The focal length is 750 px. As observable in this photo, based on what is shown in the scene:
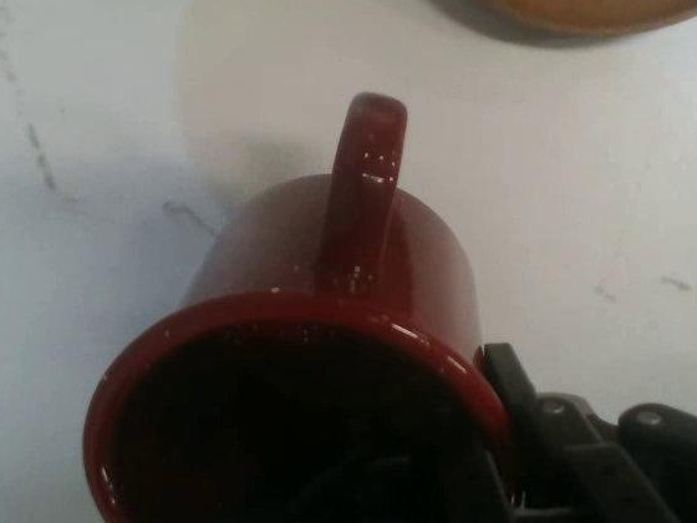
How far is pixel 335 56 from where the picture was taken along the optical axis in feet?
0.95

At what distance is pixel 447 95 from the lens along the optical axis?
0.29m

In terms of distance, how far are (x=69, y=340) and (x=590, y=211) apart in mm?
214

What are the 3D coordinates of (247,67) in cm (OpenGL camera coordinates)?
(-3.9, 7.5, -29.2)

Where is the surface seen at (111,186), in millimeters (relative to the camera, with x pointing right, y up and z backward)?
(-94, 30, -299)

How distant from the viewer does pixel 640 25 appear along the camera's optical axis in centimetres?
26.7

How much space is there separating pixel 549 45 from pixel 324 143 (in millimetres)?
92

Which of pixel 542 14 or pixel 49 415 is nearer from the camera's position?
pixel 542 14

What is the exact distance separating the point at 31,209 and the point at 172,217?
57mm

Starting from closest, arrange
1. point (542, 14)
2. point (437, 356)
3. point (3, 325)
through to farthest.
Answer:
point (437, 356), point (542, 14), point (3, 325)

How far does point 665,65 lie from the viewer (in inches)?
11.08

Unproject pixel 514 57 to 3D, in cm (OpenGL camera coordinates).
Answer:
(6.2, 7.7, -28.5)

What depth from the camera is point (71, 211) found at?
30.1 cm

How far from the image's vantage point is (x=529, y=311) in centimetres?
29.7

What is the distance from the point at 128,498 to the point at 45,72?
0.20 metres

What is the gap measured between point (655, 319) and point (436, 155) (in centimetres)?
10.6

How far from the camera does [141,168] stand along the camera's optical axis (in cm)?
29.7

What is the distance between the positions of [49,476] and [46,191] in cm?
11.9

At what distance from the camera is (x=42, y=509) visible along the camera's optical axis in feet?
1.05

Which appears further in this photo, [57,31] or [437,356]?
[57,31]

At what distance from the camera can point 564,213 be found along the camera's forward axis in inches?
11.46

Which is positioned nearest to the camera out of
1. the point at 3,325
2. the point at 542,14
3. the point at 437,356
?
the point at 437,356

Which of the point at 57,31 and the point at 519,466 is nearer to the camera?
the point at 519,466
